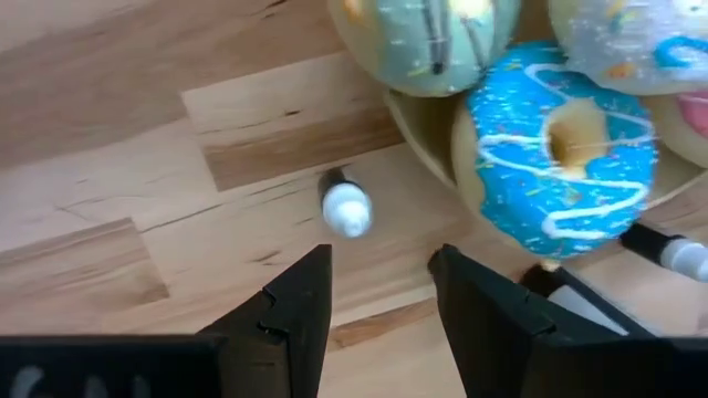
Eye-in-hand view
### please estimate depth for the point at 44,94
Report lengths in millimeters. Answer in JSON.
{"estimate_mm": 133}

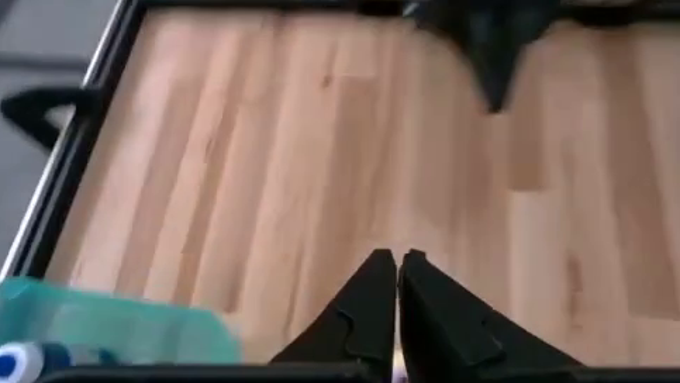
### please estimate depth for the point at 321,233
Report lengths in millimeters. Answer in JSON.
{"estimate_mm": 398}

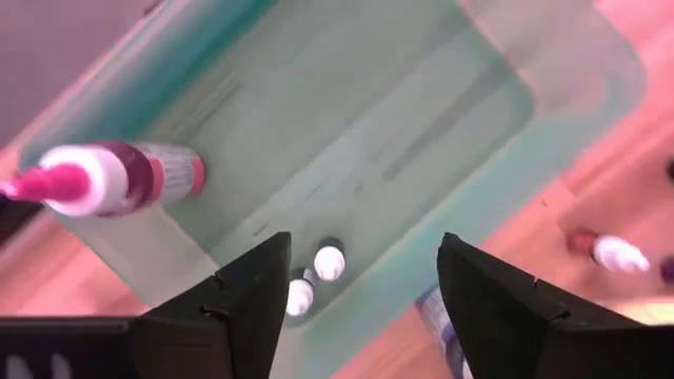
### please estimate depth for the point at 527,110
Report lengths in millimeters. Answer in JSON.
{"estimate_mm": 224}

